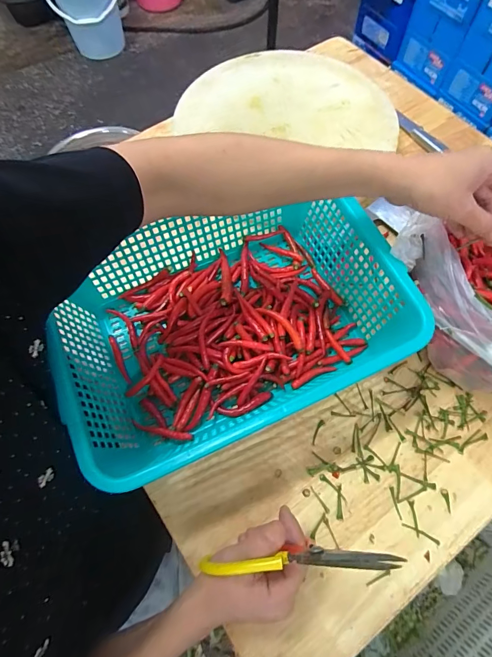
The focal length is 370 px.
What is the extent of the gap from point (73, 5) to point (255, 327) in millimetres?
2166

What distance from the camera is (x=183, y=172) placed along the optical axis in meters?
0.328

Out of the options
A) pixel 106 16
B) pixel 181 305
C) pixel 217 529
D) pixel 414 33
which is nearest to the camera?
pixel 217 529

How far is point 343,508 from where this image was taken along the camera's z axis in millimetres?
421

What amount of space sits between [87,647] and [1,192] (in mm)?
409

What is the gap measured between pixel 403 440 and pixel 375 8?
162.9cm

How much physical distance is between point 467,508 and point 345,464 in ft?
0.470

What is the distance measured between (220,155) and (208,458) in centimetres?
33.6

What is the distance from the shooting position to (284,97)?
63.6 cm

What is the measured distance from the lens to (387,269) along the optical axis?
0.419m

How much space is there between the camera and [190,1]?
2.129 m

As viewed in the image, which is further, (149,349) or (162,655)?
(149,349)

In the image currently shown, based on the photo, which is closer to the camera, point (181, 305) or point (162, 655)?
point (162, 655)

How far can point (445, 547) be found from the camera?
40.3cm

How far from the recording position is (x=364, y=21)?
1412 millimetres

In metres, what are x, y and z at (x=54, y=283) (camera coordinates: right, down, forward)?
(-0.161, -0.038, 0.308)

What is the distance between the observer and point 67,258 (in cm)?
30.4

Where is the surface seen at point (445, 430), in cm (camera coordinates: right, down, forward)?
(24.6, 12.5, 45.1)

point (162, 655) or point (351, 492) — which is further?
point (351, 492)

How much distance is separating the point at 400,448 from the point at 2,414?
0.415 m

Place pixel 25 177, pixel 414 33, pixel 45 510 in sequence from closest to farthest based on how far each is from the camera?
1. pixel 25 177
2. pixel 45 510
3. pixel 414 33

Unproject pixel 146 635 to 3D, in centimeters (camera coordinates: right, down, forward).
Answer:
(-9.4, 29.0, 34.5)

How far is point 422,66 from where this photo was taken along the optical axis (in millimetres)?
1325
